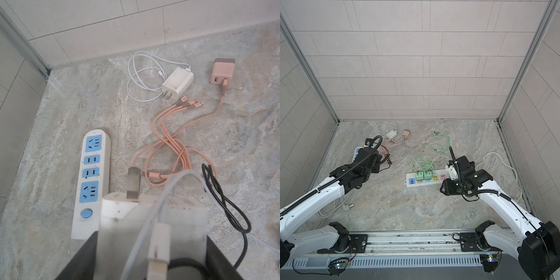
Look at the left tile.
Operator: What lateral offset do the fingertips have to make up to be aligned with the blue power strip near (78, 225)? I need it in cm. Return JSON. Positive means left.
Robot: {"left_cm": 11.1}
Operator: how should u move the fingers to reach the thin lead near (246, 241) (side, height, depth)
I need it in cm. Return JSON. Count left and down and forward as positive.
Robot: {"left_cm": -14.4, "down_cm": 12.4, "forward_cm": 8.1}
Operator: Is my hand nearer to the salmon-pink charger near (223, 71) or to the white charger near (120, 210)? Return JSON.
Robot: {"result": "white charger"}
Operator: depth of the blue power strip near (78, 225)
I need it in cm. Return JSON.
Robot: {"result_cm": 25.7}
